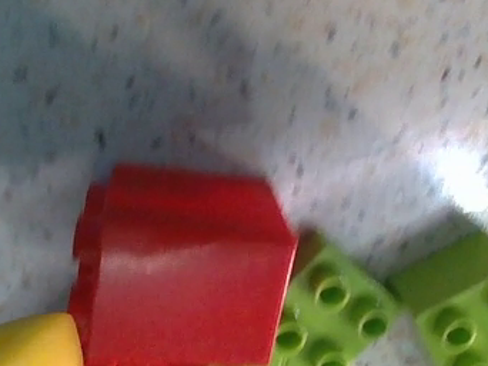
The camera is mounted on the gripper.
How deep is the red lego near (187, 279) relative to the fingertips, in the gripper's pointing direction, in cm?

1.7

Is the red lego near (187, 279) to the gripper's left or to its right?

left

